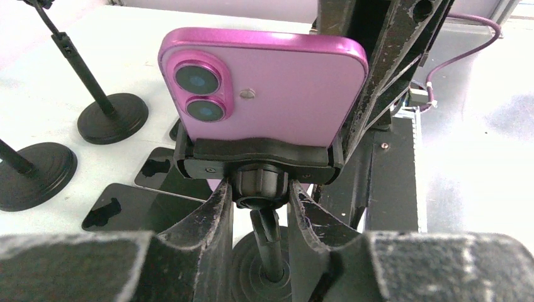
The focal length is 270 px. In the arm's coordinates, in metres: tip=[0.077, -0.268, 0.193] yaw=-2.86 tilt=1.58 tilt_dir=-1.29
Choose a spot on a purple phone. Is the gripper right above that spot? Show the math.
Purple phone: at (260, 84)
Spot straight below the gripper: (264, 183)
Offset right in the image ≈ 0.002 m
Offset up in the image ≈ -0.006 m (measured in the arm's xy plane; from this camera angle, the point appears above the landing spot)
Image right, in the arm's axes = (cos(yaw), sin(yaw)) = (cos(-2.86), sin(-2.86)) = (-0.961, -0.278)
Image up, in the arm's axes = (-sin(yaw), cos(yaw)) = (0.278, -0.961)
Move = offset right · image right + offset up · image up = 0.002 · (-0.961, -0.278) + (-0.006) · (0.278, -0.961) = (-0.004, 0.005) m
Goal = tip + move = (0.077, -0.268) + (-0.004, 0.005) = (0.073, -0.263) m
Length of the move = √((-0.004)² + 0.005²) = 0.006 m
Lined up (within 0.02 m)? 0.006 < 0.02, so yes
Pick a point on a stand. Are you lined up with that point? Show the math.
Stand: at (38, 170)
Spot straight below the gripper: (264, 183)
Offset right in the image ≈ -0.333 m
Offset up in the image ≈ 0.146 m
Image right, in the arm's axes = (cos(yaw), sin(yaw)) = (cos(-2.86), sin(-2.86)) = (-0.961, -0.278)
Image up, in the arm's axes = (-sin(yaw), cos(yaw)) = (0.278, -0.961)
Move = offset right · image right + offset up · image up = -0.333 · (-0.961, -0.278) + 0.146 · (0.278, -0.961) = (0.361, -0.048) m
Goal = tip + move = (0.077, -0.268) + (0.361, -0.048) = (0.438, -0.316) m
Length of the move = √(0.361² + (-0.048)²) = 0.364 m
Lined up (within 0.02 m)? 0.364 ≥ 0.02, so no
